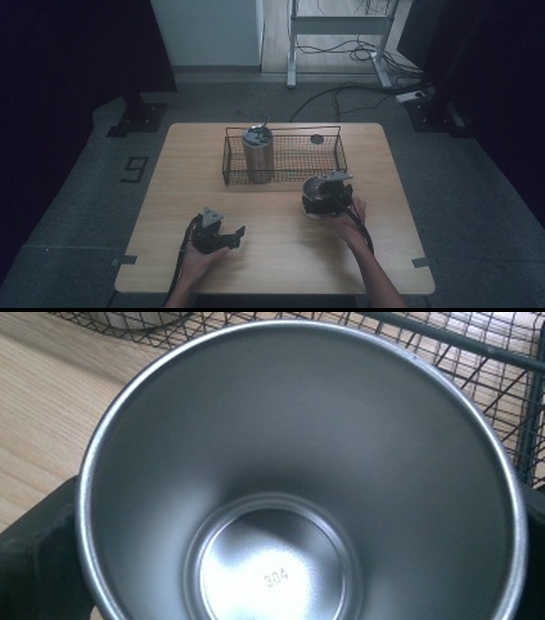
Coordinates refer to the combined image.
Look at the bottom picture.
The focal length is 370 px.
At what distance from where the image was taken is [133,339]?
0.23 meters

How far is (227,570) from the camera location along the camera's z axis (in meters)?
0.11

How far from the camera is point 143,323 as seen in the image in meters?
0.22

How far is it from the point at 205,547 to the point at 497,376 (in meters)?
0.21

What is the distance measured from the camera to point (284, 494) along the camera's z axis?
11.3 cm

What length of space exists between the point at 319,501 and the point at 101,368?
0.563ft

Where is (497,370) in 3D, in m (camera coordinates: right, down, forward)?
(0.135, -0.058, 0.225)

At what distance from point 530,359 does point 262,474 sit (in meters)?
0.09

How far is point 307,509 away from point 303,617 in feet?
0.10

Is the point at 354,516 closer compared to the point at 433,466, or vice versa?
the point at 433,466

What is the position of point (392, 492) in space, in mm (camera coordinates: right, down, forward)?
(30, 7, 92)

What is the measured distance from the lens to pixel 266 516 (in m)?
0.12

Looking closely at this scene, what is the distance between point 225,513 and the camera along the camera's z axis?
0.365ft

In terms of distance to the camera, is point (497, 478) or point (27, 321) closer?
point (497, 478)

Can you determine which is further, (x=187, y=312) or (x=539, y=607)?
(x=187, y=312)

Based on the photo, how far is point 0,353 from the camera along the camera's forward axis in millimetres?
218

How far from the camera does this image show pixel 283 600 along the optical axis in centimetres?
10.4

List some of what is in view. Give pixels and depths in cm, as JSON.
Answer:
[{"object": "steel cup", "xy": [303, 504], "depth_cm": 11.4}]
